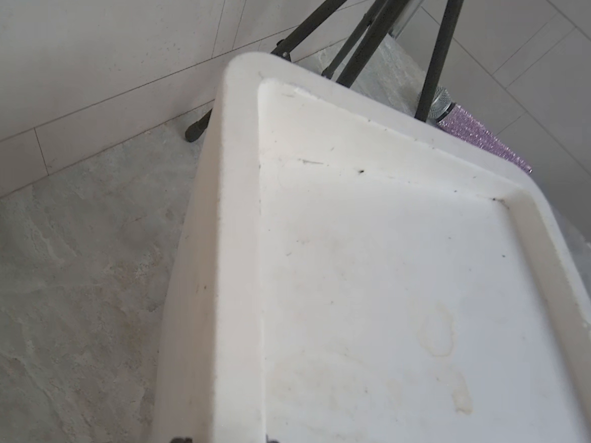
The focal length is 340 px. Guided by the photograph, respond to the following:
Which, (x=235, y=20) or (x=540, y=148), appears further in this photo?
(x=540, y=148)

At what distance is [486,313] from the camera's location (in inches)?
6.93

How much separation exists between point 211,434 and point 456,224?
16.7 cm

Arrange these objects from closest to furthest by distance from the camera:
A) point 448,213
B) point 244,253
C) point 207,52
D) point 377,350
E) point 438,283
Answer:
point 244,253
point 377,350
point 438,283
point 448,213
point 207,52

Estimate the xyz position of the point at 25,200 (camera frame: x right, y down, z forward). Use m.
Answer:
(-0.288, -0.023, 0.318)

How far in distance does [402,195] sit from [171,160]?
1.059ft

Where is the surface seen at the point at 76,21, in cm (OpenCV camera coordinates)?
(-18.6, -15.9, 27.4)

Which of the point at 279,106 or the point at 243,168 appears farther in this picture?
the point at 279,106

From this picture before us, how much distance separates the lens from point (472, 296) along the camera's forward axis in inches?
6.97

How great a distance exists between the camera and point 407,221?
0.180 m

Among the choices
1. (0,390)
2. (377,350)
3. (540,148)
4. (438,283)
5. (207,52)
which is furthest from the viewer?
(540,148)

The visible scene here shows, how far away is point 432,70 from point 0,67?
1.322 feet

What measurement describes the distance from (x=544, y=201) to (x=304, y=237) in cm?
15.8

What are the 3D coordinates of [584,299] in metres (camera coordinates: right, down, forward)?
(0.139, 0.038, 0.195)

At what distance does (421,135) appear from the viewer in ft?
0.609

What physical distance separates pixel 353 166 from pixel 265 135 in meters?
0.048

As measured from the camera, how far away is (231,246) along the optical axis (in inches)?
3.88

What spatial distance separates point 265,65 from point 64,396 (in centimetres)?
30.5

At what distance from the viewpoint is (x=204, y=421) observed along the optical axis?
7.2cm

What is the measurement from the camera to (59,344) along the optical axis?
0.276 m

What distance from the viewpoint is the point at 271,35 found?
51.5cm

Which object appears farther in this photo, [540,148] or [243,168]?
[540,148]

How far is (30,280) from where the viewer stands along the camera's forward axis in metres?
0.287
